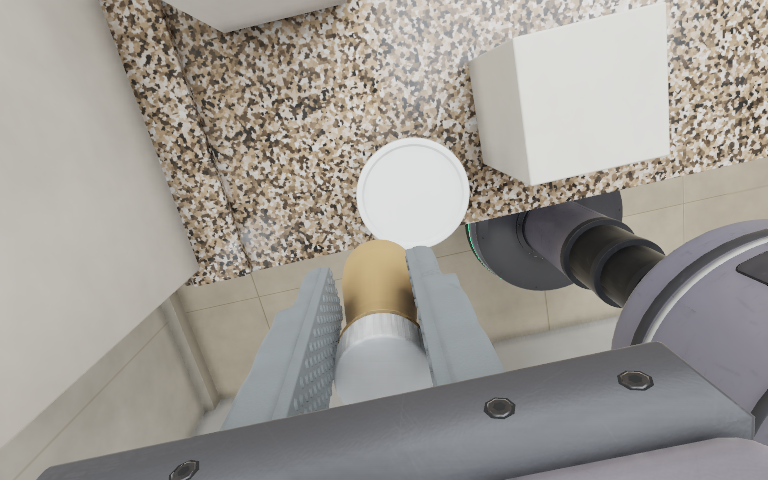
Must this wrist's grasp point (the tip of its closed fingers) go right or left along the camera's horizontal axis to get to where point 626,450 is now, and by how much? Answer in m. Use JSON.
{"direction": "right", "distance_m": 0.036}

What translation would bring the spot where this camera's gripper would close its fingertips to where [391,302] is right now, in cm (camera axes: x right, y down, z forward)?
(0.8, 0.6, -1.7)

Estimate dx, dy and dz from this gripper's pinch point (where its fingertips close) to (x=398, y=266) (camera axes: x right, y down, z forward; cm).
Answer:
(1.2, -0.6, 1.5)

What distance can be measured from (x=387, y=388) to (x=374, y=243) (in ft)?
0.305

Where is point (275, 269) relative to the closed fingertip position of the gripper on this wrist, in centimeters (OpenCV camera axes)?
(-37.3, 8.4, 128.6)

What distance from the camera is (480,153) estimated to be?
1.551ft

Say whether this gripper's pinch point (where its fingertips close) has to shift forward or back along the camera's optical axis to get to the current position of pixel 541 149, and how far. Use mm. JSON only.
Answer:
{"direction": "forward", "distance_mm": 140}

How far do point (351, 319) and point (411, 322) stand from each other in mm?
28

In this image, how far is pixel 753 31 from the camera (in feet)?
1.454

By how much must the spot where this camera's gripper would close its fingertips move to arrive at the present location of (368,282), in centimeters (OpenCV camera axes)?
(-0.2, 0.0, -0.1)

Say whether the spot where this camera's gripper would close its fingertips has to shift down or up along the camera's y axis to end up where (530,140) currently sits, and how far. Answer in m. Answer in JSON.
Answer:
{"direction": "up", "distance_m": 0.094}

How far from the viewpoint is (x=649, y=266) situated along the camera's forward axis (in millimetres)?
702

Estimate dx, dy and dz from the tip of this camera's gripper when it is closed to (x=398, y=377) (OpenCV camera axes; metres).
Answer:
(0.009, 0.027, -0.043)

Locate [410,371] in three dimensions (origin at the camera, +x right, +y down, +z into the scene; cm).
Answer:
(0.9, 4.4, 14.1)

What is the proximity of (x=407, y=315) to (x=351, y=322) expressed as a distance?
2.1 centimetres

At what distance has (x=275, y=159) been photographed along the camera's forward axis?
46.9 centimetres

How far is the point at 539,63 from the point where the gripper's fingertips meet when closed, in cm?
22.4

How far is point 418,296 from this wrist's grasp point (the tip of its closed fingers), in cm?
5.3

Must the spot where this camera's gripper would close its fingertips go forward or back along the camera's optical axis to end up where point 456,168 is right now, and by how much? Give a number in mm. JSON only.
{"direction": "forward", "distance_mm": 183}

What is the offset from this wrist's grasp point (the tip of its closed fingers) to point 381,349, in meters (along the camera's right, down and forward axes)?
(0.004, 0.017, -0.046)
